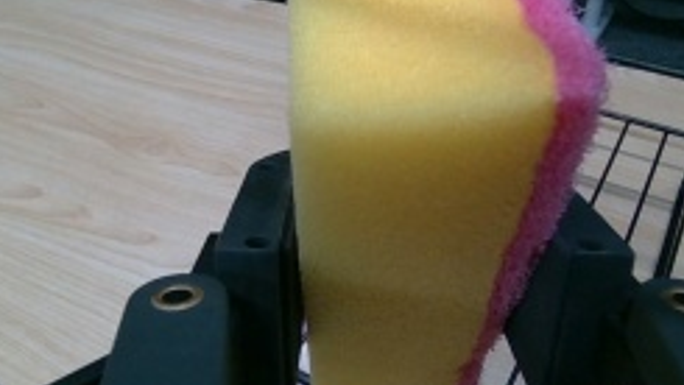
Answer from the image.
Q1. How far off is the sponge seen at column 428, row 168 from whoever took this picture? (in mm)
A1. 54

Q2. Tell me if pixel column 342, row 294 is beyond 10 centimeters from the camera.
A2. nope

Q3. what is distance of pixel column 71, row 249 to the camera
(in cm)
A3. 30.8

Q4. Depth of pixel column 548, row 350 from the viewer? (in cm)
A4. 7.9

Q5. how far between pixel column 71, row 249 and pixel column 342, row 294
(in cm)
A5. 27.3

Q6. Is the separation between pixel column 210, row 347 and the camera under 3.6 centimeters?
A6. nope

